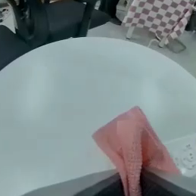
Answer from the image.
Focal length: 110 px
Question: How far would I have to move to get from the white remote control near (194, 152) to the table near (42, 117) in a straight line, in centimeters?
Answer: 21.2 cm.

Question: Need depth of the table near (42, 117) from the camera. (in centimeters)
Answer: 15.7 cm.

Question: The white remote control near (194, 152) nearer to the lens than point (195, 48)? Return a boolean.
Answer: True

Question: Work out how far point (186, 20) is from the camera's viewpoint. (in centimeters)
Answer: 101.8 cm.

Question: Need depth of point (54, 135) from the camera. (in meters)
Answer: 0.147 m.

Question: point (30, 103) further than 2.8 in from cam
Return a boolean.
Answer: True

